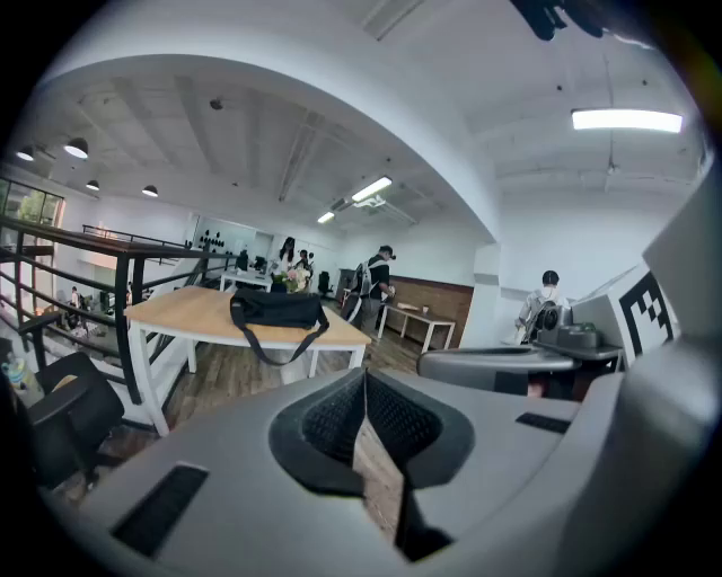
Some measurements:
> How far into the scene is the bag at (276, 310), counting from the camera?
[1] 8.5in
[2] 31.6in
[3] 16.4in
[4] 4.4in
2
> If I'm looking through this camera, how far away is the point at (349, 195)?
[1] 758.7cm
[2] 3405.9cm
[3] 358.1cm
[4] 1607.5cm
3
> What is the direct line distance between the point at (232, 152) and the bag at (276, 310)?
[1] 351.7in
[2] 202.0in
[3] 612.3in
2
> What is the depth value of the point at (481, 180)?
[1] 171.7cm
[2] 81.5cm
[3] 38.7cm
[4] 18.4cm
1
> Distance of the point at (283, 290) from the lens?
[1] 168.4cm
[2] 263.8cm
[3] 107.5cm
2
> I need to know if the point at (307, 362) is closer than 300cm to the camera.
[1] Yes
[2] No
1
